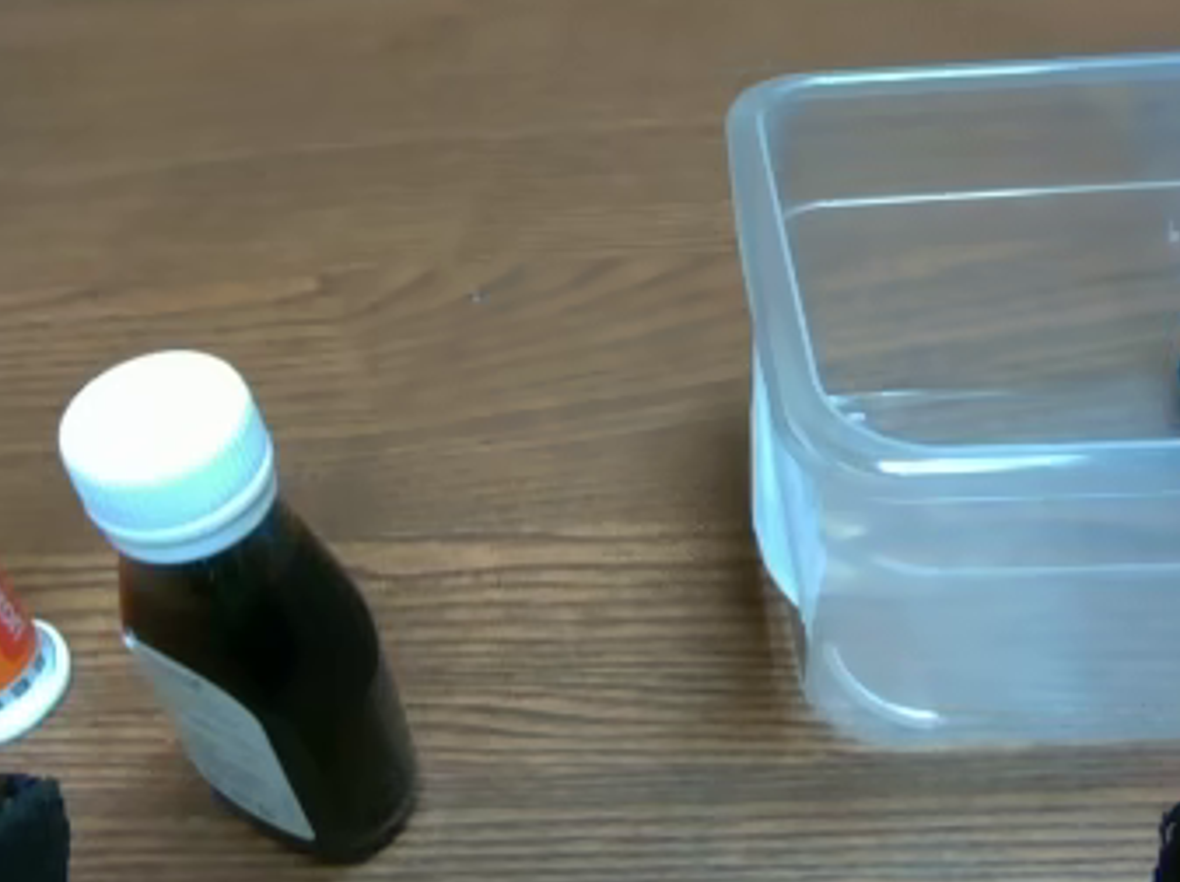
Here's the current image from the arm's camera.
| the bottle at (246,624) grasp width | 4 cm |
